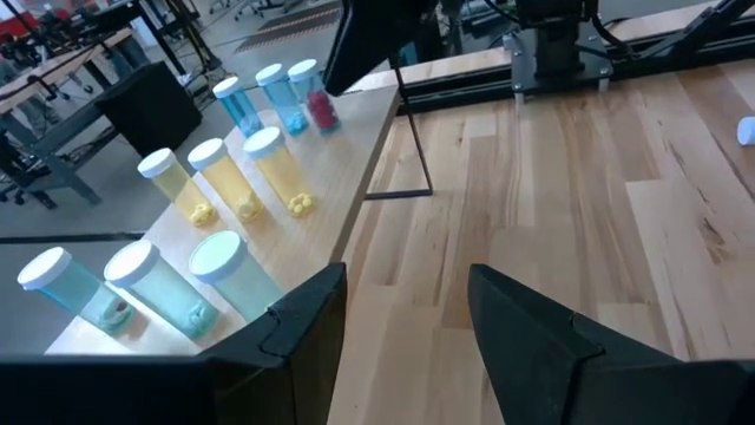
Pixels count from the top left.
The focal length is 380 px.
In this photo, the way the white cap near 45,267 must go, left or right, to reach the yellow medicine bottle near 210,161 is right.
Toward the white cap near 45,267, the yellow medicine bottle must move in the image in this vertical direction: down.
